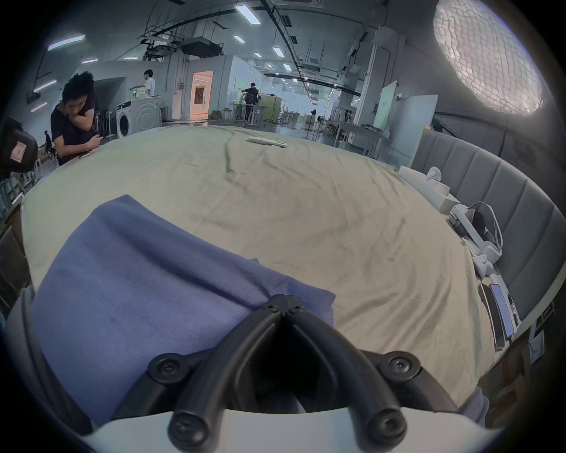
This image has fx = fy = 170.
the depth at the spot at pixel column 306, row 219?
Roughly 0.8 ft.
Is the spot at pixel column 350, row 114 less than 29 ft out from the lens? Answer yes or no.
yes
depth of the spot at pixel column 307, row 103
Around 17.3 ft.
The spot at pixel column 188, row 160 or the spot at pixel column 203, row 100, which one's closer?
The nearer one is the spot at pixel column 188, row 160.
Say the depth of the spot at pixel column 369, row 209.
It's 1.0 ft away.
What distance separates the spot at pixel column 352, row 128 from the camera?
Roughly 8.7 ft from the viewpoint.
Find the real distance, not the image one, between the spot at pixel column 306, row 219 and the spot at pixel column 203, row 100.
That's roughly 26.3 ft.
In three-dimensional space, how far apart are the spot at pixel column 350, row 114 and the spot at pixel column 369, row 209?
About 23.0 ft, straight-line.
